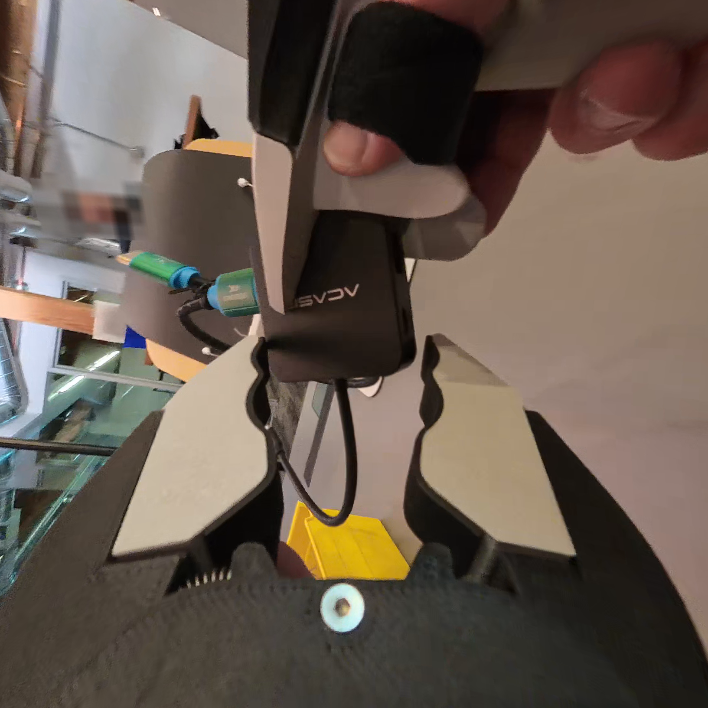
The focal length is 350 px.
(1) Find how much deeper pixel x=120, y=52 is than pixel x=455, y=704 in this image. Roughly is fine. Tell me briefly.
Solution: It's 12ft deeper.
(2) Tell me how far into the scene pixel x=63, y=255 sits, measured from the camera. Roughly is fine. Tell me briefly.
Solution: Its depth is about 12ft.
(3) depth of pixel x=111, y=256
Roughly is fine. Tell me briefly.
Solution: Close to 13ft.
